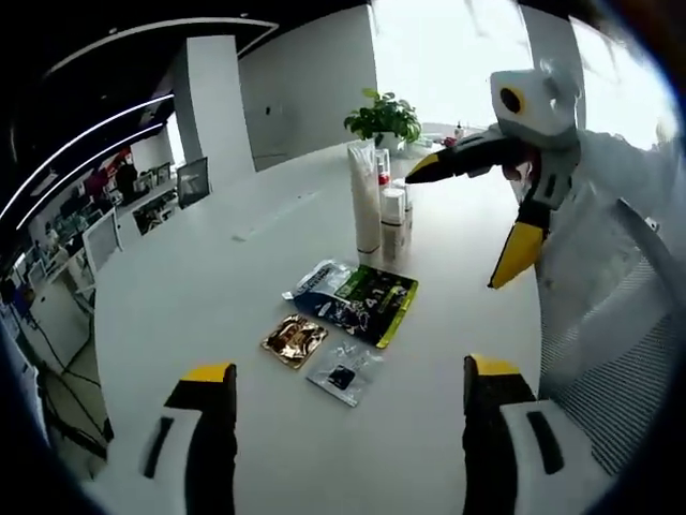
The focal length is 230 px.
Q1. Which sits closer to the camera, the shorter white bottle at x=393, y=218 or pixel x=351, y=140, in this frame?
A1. shorter white bottle at x=393, y=218

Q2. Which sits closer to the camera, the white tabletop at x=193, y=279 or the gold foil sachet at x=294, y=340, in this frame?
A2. gold foil sachet

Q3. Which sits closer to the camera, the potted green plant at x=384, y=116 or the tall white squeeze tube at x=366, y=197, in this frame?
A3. tall white squeeze tube

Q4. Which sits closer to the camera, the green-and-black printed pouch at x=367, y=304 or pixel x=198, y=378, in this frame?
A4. pixel x=198, y=378

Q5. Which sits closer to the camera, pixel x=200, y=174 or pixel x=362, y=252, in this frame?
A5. pixel x=362, y=252

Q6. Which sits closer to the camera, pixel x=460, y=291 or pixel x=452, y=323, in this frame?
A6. pixel x=452, y=323

